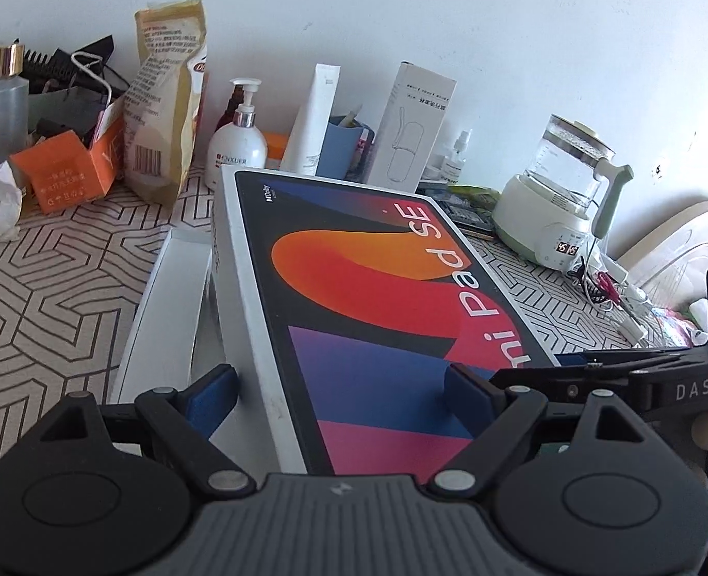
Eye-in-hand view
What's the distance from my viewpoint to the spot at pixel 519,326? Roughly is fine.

It's roughly 0.21 meters from the lens.

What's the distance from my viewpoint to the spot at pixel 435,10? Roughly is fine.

It's roughly 0.48 meters from the lens.

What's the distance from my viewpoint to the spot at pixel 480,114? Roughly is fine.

It's roughly 0.61 meters from the lens.

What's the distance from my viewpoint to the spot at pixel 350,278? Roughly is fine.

It's roughly 0.18 meters from the lens.

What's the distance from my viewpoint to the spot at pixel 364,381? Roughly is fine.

It's roughly 0.14 meters from the lens.

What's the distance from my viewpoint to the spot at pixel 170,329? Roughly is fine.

It's roughly 0.22 meters from the lens.

